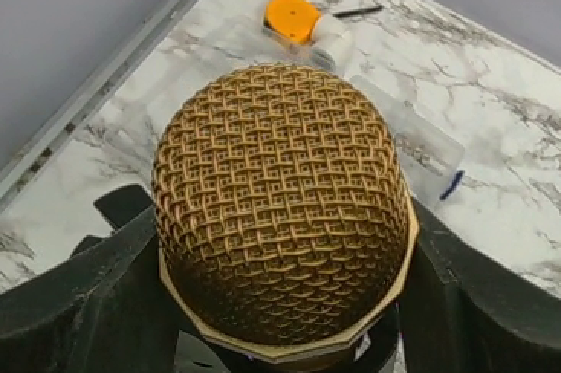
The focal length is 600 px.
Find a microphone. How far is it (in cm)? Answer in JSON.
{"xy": [286, 219], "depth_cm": 10.9}
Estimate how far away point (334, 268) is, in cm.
10.9
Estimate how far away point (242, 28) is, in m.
0.635
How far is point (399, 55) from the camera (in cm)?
66.9
